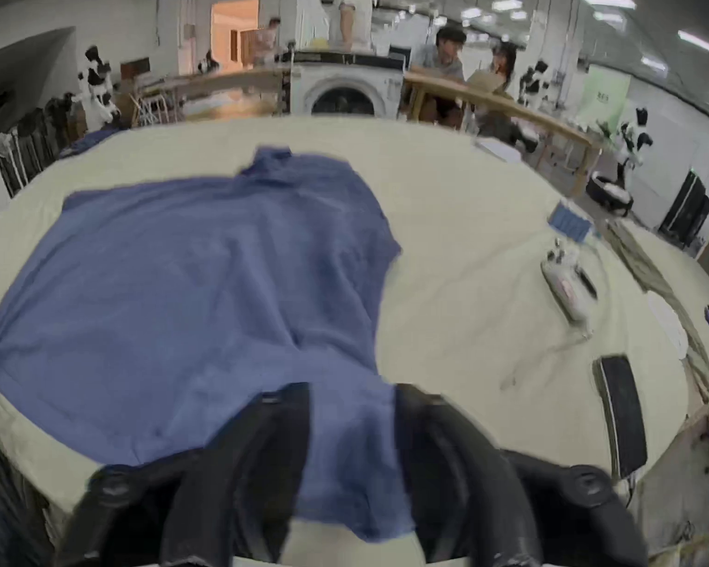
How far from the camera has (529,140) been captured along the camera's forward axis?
2.97 m

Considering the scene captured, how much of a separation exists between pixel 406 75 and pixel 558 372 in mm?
1481

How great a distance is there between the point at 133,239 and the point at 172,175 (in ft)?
0.71

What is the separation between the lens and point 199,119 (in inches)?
50.80

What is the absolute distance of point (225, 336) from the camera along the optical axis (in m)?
0.21

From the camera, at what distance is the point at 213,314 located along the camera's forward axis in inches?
8.87

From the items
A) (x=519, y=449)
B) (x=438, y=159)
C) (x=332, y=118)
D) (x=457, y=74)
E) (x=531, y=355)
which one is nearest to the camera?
(x=519, y=449)

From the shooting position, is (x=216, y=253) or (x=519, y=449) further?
(x=216, y=253)

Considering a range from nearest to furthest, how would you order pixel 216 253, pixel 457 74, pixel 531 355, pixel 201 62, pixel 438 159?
pixel 531 355, pixel 216 253, pixel 438 159, pixel 457 74, pixel 201 62

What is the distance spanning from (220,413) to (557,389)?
0.30 m

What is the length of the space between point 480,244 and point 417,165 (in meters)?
0.27

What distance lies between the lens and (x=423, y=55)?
150.6 cm

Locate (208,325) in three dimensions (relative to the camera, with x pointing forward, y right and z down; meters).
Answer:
(0.216, -0.133, 0.040)

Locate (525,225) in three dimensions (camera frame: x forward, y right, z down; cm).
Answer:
(42.4, 32.5, -10.7)

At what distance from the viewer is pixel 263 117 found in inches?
30.83

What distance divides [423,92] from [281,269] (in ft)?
4.69

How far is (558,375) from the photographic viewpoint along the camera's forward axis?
0.22m

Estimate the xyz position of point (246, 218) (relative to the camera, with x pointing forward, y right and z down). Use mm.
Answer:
(323, -142, -85)

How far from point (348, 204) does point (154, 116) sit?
185.14 inches

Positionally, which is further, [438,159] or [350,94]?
[350,94]

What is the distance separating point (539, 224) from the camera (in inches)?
17.32

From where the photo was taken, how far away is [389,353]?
0.23 m

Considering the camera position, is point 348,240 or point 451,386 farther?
point 348,240
